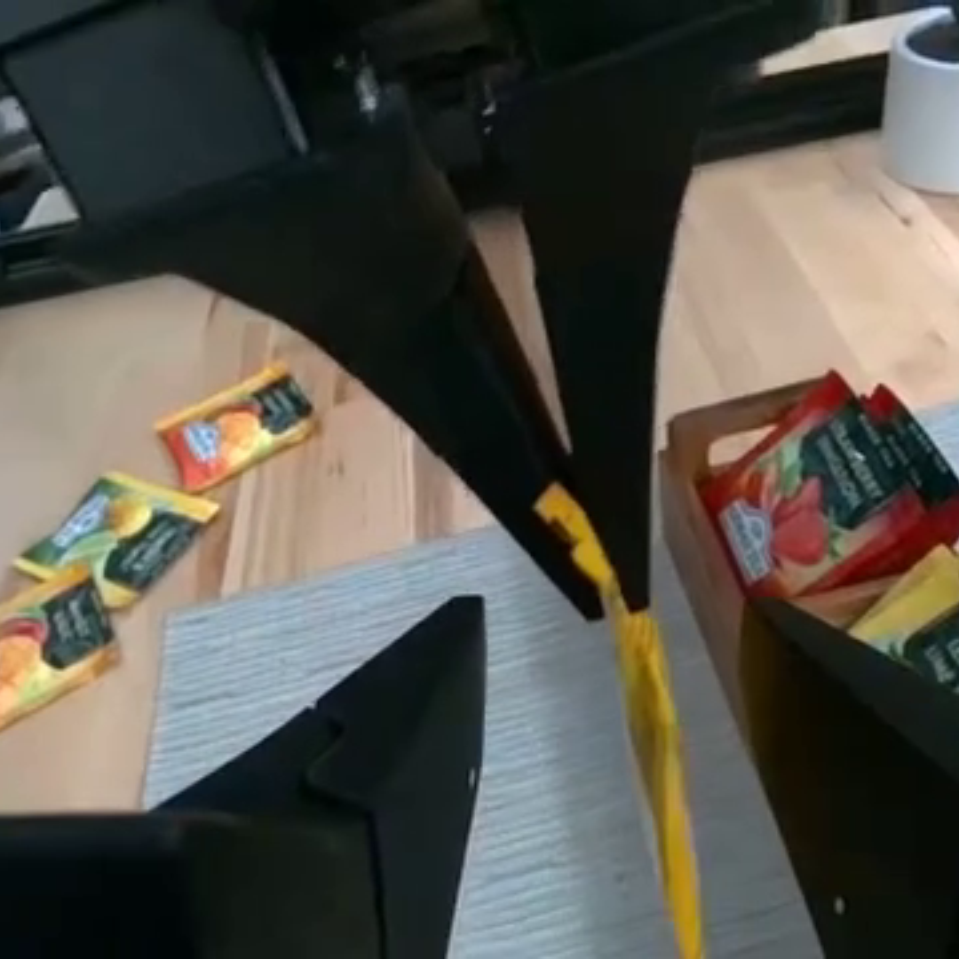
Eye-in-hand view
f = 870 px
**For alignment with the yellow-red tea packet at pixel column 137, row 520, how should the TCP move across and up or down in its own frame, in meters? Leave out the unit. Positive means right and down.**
[-0.207, 0.107]

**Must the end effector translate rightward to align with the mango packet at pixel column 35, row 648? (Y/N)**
N

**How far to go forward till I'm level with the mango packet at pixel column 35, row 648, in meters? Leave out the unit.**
0.223

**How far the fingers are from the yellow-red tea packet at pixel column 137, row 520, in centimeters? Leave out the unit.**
36.7

